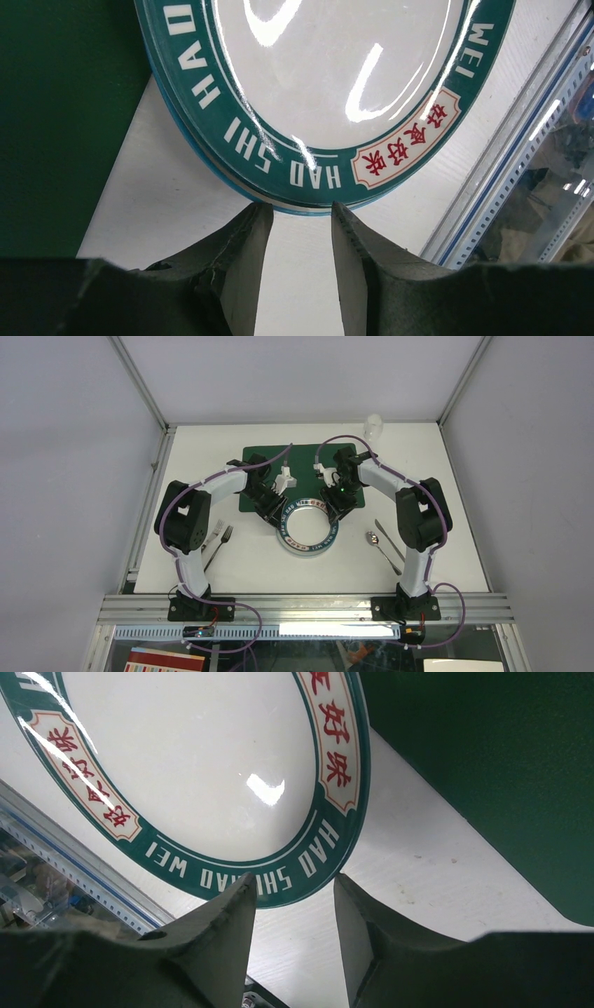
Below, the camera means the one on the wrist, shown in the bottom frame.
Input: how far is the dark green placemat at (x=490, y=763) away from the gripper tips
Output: Roughly 9.6 centimetres.
